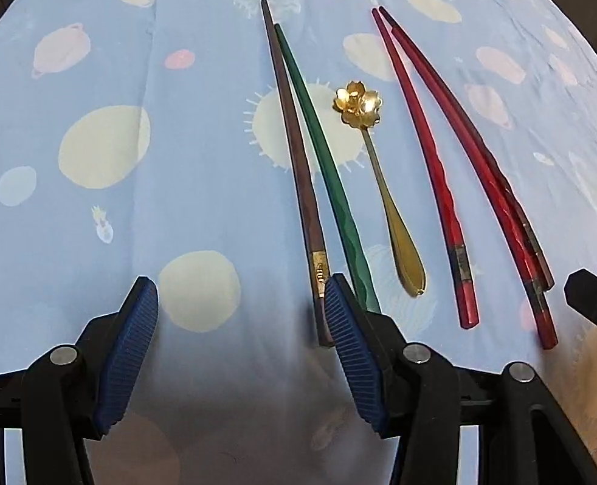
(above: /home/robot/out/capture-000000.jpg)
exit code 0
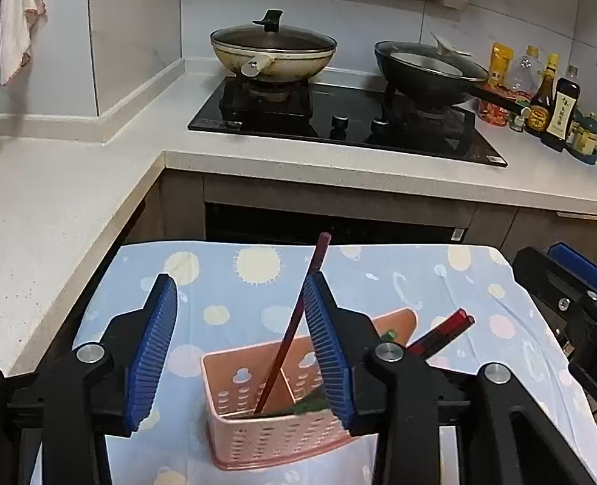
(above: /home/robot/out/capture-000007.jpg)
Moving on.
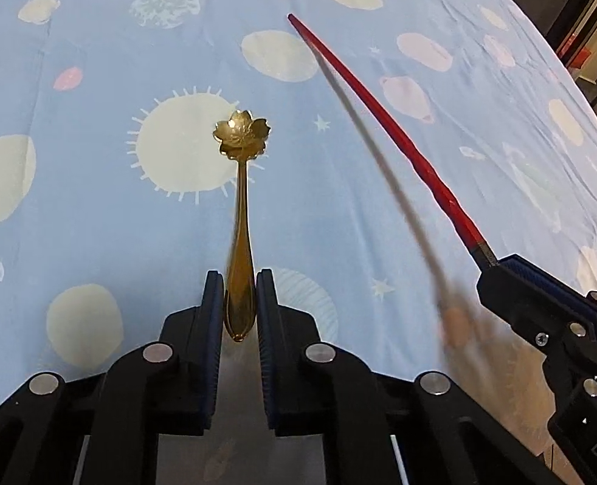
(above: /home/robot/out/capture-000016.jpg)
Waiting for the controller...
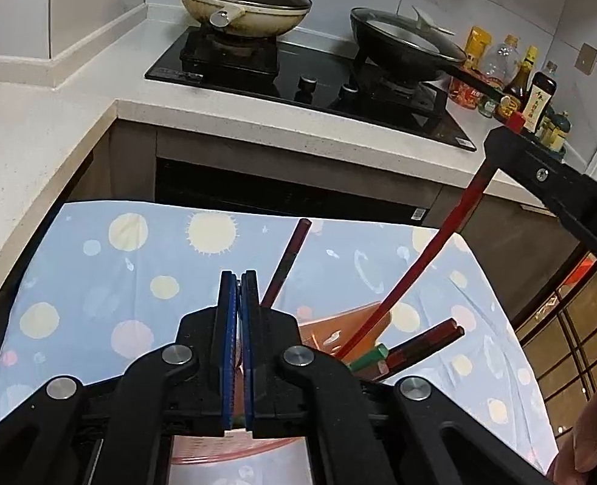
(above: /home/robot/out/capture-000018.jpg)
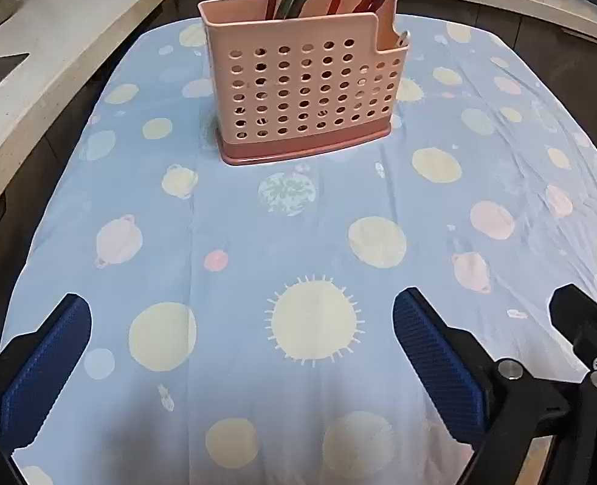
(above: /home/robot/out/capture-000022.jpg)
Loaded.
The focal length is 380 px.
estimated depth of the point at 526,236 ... 0.313 meters
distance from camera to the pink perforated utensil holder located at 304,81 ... 0.289 meters
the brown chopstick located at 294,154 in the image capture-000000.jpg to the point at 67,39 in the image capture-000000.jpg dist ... 0.179 meters
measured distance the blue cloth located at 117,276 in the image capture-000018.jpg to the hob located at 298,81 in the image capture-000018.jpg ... 0.541 meters
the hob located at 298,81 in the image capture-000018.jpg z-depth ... 0.724 meters
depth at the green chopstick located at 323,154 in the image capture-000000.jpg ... 0.182 meters
